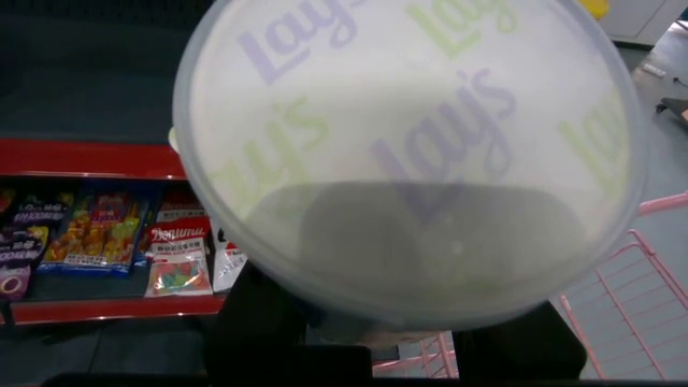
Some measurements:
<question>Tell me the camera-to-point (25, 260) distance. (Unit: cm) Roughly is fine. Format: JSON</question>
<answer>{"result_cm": 71}</answer>
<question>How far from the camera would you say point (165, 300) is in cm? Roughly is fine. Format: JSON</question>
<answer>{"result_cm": 72}</answer>
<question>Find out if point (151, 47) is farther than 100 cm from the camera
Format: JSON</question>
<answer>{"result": false}</answer>
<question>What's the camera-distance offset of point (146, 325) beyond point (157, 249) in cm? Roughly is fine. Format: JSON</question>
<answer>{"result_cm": 30}</answer>
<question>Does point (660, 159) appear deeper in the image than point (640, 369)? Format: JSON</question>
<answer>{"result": true}</answer>
